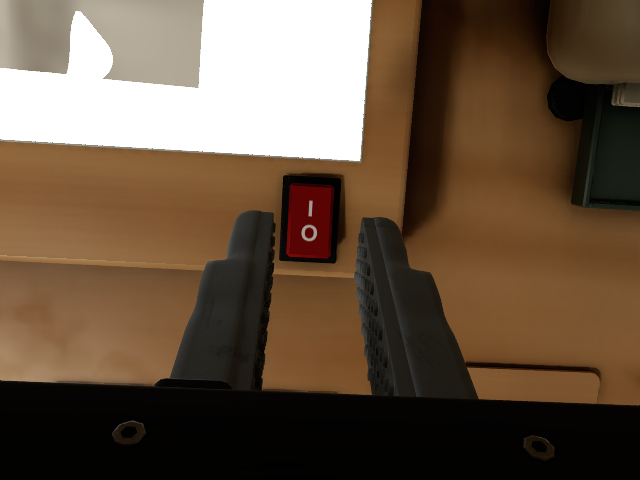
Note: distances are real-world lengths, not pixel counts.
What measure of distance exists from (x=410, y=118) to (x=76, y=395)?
0.616 ft

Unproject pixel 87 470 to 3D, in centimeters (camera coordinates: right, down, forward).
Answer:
(-2.6, 2.6, 6.3)

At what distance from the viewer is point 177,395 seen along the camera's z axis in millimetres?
74

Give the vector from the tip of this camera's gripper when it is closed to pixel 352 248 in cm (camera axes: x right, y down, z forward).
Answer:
(1.5, 0.2, 7.7)

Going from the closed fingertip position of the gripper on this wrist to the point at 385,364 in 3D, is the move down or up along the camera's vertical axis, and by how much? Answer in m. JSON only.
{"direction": "down", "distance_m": 0.022}

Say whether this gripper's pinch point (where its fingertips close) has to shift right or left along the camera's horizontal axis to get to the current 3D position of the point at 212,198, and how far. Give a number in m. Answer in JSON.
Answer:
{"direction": "left", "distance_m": 0.043}

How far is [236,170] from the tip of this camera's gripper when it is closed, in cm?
8.3

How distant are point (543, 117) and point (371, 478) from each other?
0.797 feet

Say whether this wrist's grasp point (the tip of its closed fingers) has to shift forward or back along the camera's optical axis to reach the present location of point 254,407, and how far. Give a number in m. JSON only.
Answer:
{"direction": "back", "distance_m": 0.090}

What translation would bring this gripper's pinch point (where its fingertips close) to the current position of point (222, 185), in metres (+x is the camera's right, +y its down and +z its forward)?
(-0.039, -0.024, 0.070)

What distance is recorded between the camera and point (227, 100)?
227 millimetres

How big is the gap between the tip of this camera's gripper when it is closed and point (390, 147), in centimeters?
8.6

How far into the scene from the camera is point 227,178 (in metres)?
0.234

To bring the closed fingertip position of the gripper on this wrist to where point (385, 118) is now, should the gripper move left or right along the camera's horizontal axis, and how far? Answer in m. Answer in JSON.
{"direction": "right", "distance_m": 0.028}

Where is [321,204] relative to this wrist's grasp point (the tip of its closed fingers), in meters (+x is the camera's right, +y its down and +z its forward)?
(0.002, -0.016, 0.065)

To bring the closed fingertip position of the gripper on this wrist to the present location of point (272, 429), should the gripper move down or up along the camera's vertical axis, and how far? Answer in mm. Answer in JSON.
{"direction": "down", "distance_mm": 22}

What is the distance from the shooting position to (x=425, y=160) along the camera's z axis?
27.1 cm

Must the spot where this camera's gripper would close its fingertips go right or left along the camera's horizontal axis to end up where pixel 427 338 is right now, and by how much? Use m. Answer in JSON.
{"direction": "right", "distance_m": 0.022}

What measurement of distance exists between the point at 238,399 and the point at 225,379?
0.022 metres

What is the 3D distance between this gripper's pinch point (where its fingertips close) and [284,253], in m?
0.076
